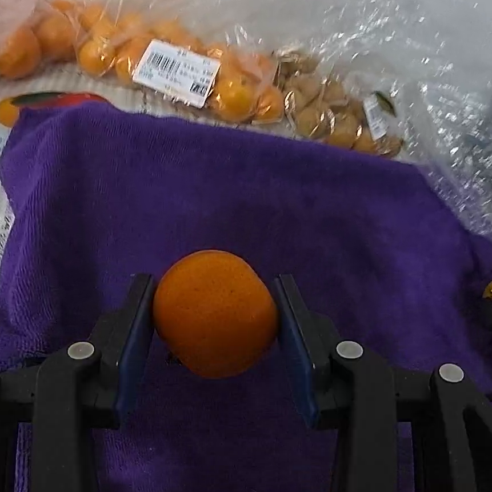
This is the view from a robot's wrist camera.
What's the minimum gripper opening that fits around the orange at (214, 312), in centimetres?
3 cm

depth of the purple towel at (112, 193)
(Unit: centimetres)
18 cm

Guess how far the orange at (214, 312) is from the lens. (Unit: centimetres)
10 cm

